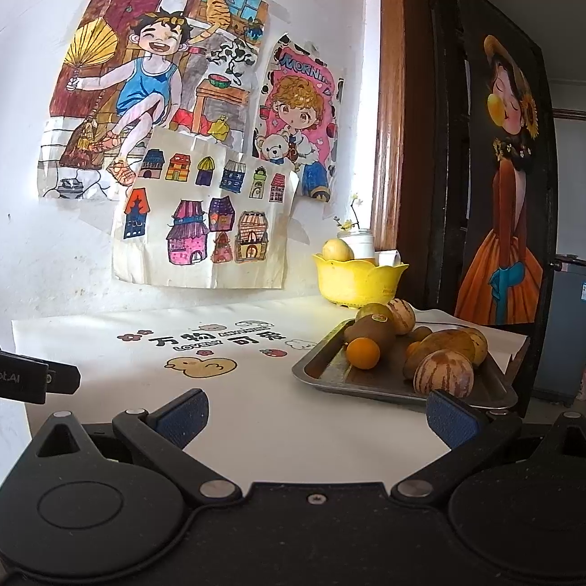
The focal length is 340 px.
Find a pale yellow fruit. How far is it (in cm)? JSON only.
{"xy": [337, 249], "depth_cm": 66.1}
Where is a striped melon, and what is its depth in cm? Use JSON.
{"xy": [443, 374], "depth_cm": 25.6}
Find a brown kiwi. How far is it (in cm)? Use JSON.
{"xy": [370, 331], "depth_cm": 37.6}
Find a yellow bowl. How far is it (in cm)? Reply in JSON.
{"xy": [359, 282], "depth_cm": 67.2}
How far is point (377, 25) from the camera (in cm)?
73.1
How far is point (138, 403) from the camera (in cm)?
22.5
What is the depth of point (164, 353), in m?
0.340
